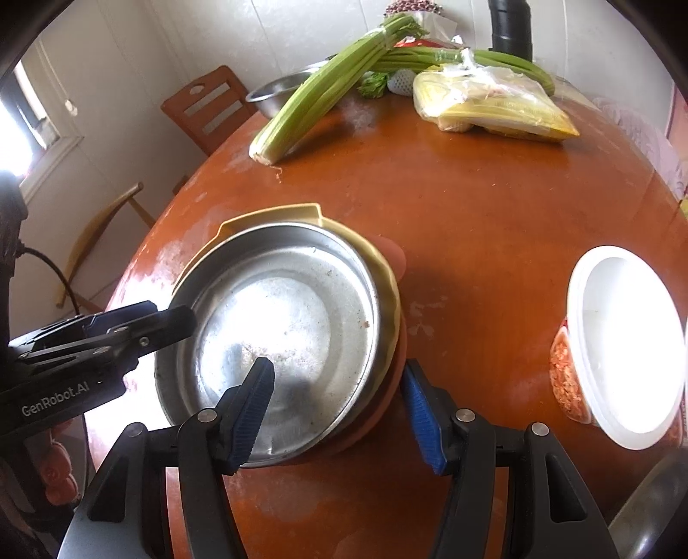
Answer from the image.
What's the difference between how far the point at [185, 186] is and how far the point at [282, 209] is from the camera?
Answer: 20.1 cm.
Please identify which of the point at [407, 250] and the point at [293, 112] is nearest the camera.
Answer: The point at [407, 250].
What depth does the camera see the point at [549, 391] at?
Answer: 11.0 cm.
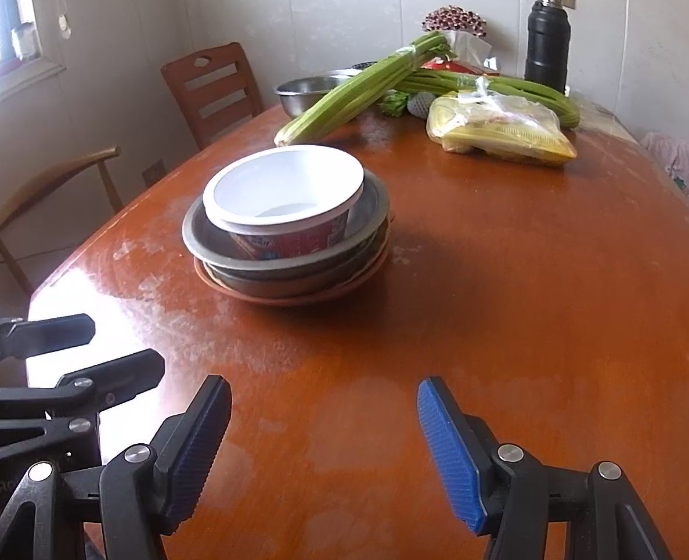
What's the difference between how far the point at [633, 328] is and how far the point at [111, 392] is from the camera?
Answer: 11.2 cm.
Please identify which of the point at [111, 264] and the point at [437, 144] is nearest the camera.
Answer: The point at [111, 264].
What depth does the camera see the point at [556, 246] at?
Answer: 30.1 cm.
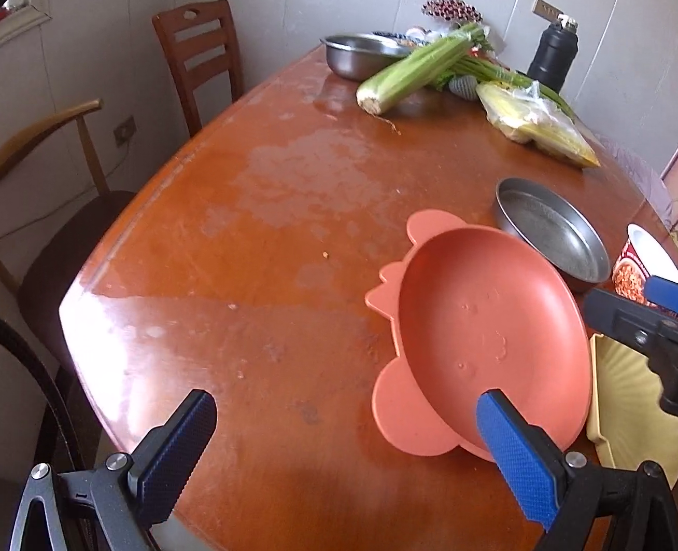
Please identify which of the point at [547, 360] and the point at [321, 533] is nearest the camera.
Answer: The point at [321, 533].
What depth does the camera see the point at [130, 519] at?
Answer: 4.1 cm.
